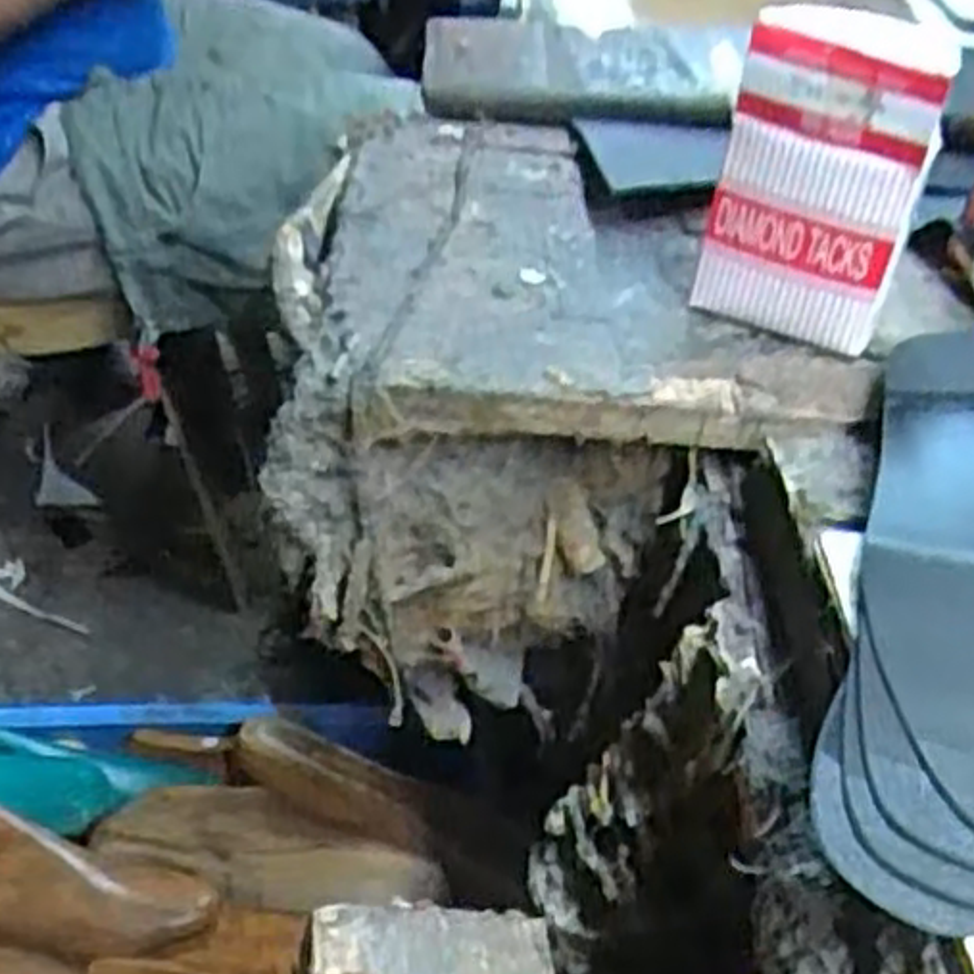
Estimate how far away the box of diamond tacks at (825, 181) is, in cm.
46.9
